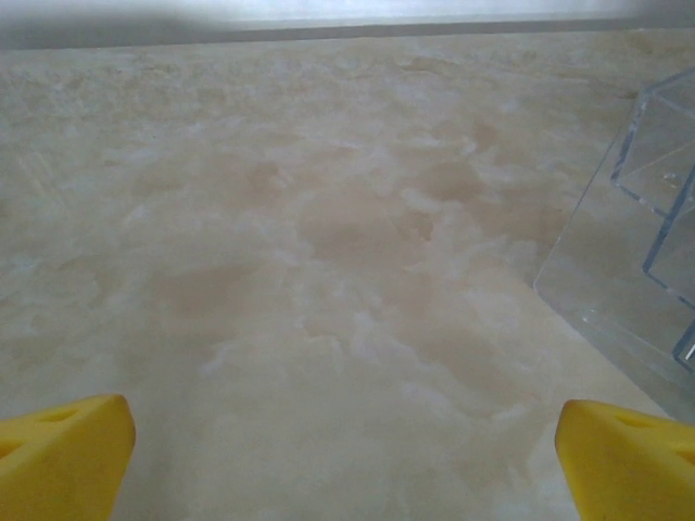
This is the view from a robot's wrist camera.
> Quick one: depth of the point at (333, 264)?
8.2 inches
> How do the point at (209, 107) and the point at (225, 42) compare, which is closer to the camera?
The point at (209, 107)
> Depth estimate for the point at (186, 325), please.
7.4 inches
